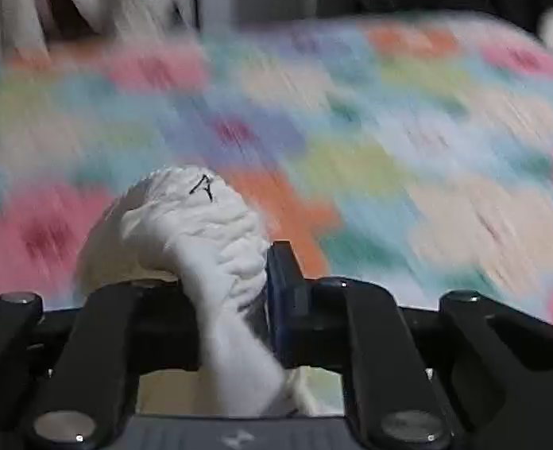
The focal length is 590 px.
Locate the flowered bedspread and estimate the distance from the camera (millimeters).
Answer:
(428, 135), 664 millimeters

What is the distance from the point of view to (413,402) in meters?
0.071

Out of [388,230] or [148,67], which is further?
[148,67]

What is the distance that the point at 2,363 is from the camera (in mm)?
77

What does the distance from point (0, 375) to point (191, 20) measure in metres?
1.263

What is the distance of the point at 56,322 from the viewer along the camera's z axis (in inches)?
3.67

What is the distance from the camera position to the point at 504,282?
46.4cm

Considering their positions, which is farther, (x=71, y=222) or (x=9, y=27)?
(x=9, y=27)

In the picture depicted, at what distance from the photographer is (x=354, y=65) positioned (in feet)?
2.748

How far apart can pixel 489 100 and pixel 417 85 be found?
102mm

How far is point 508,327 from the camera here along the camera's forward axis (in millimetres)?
92

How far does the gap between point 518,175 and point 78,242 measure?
443 millimetres

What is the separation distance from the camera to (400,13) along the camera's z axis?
1.262 metres

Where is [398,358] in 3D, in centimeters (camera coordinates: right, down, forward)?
(1.7, 1.9, 8.1)

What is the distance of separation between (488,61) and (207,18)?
0.861 metres

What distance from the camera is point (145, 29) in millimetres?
1036

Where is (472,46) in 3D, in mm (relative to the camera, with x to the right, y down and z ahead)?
(327, -283, 913)

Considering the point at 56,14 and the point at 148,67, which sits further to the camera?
the point at 56,14

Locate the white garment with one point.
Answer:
(198, 230)
